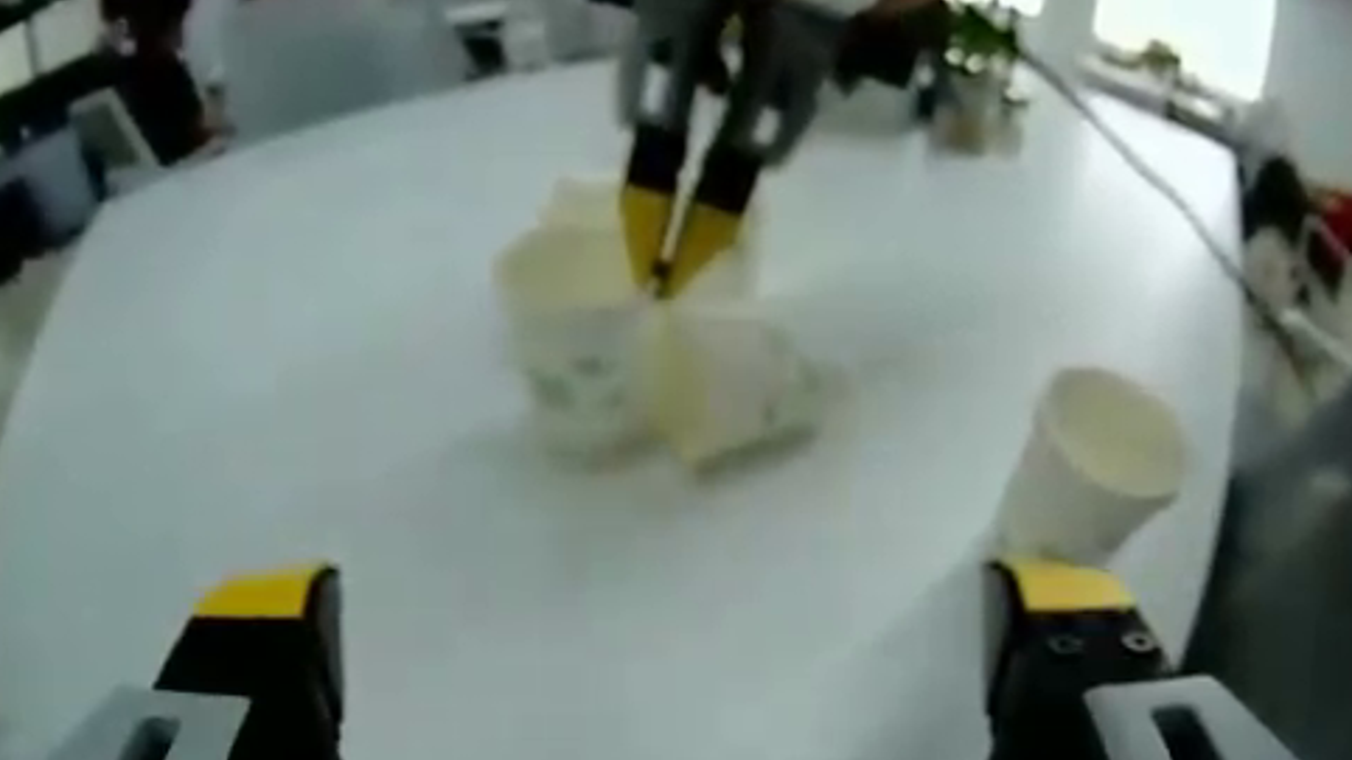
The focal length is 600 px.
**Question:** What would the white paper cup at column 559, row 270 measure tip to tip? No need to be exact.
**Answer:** 109 millimetres

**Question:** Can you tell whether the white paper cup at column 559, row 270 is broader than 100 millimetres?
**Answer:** no

